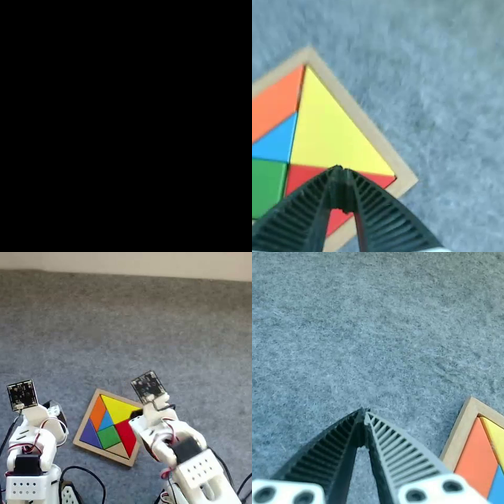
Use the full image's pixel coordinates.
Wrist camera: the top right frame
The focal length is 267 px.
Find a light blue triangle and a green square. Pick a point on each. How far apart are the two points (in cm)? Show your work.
Light blue triangle: at (274, 144), depth ~ 17.3 cm
Green square: at (253, 185), depth ~ 16.6 cm
Gap across the image ~ 2.7 cm
Depth gap = 17.3 - 16.6 = 0.7 cm
Straight-line distance = sqrt(gap across the image**2 + depth gap**2) = sqrt(2.7**2 + 0.7**2) = 2.8 cm
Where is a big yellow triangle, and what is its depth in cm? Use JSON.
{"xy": [324, 129], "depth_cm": 17.6}
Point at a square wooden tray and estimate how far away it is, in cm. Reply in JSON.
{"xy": [357, 116], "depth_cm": 17.9}
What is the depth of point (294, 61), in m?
0.189
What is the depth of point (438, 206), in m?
0.174
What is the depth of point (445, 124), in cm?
19.0
